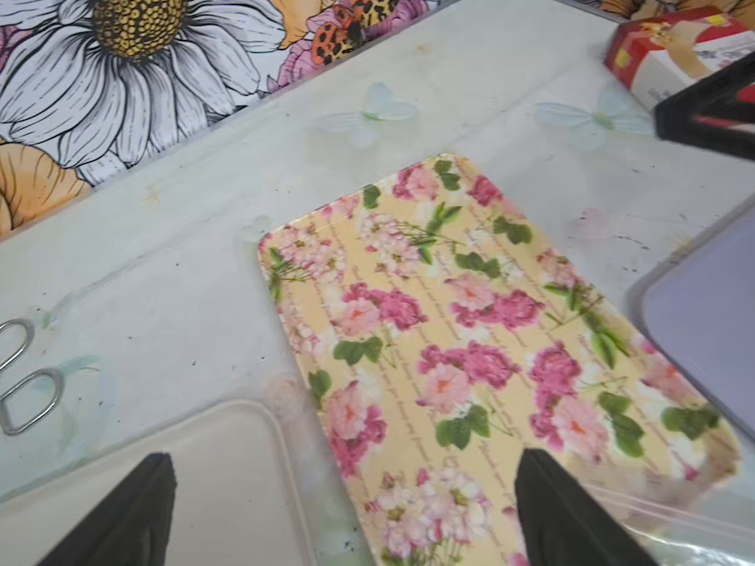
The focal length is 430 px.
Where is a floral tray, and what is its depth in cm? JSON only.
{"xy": [479, 331], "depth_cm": 31.4}
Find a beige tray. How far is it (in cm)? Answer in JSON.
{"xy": [232, 503], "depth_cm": 26.8}
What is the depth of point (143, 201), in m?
0.456
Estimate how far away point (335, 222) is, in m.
0.398
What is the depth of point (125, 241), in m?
0.425
